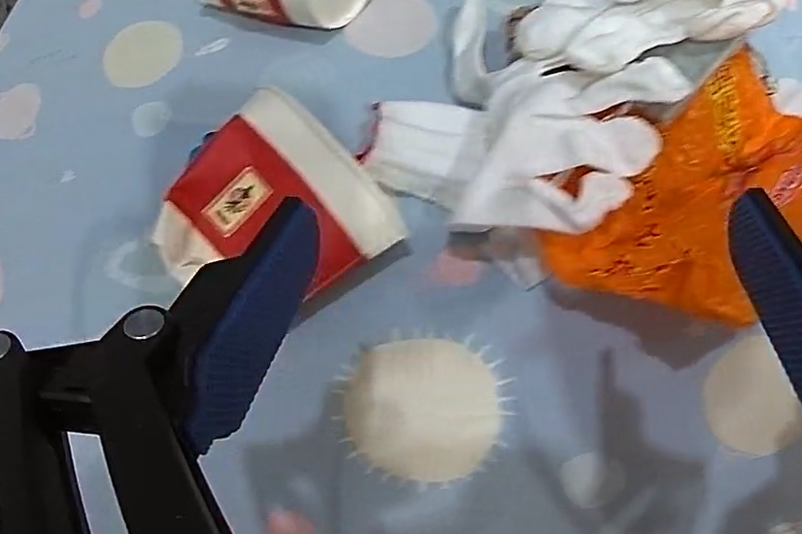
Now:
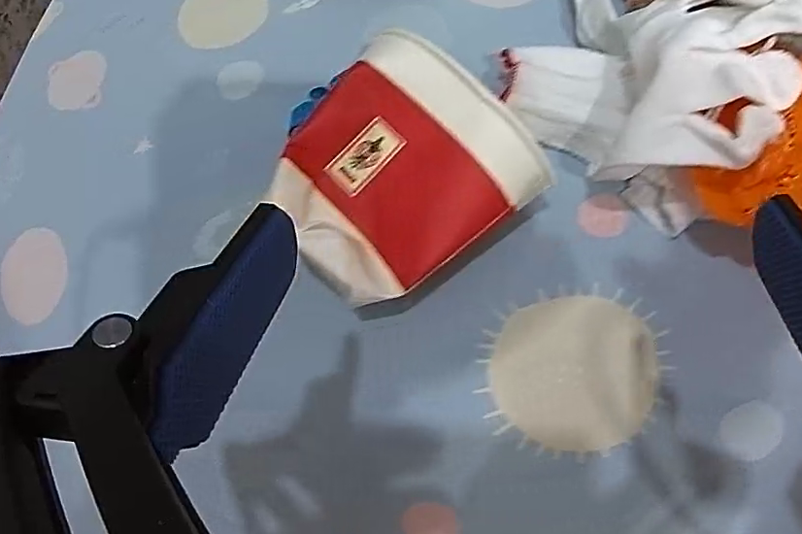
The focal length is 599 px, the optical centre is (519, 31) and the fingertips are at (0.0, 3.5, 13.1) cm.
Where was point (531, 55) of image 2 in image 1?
[398, 110]
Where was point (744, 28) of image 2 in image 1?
[591, 95]
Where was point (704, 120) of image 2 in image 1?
[546, 185]
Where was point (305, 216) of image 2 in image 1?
[183, 251]
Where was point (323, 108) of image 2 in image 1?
[205, 155]
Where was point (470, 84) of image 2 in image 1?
[327, 142]
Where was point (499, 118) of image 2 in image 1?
[351, 175]
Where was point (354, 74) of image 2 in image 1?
[232, 126]
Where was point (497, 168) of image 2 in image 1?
[348, 220]
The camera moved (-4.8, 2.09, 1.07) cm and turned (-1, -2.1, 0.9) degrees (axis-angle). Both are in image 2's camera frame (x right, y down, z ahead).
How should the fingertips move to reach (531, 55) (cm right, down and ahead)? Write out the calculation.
Match in image 1: (398, 110)
Lens distortion: small
Without the rotation = (398, 110) rotated by (1, 2.1, -0.9) degrees = (422, 101)
Parallax in x = 422 - 531 = -109 px
Pixels from centre = 422 - 519 = -97 px
Depth = (focal length * move right - pixels from centre * move ahead) / parallax = (599 * (-4.8) - (-97) * 1.07) / (-109) = (-2875.2 - (-103.79)) / (-109) = -2771.41 / (-109) = 25.4 cm
Right of the camera = (x - centre x) * depth / focal length = (531 - 519) * 25.4 / 599 = 0.5 cm
Down from the camera = (y - centre y) * depth / focal length = (55 - 31) * 25.4 / 599 = 1.0 cm
From the fingertips = (right, down, depth) - fingertips = (0.5, 1.0, 25.4) - (0.0, 3.5, 13.1) = (0.5, -2.5, 12.3) cm
Would closing now pinch that exact spot? no
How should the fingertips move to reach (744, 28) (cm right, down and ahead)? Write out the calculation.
Match in image 1: (591, 95)
Lens distortion: too large to triangulate
Depth: about 21.2 cm
Right of the camera: about 8.4 cm
Down from the camera: about -0.1 cm
From the fingertips = (right, down, depth) - fingertips = (8.4, -0.1, 21.2) - (0.0, 3.5, 13.1) = (8.4, -3.6, 8.1) cm
Would closing now pinch that exact spot? no
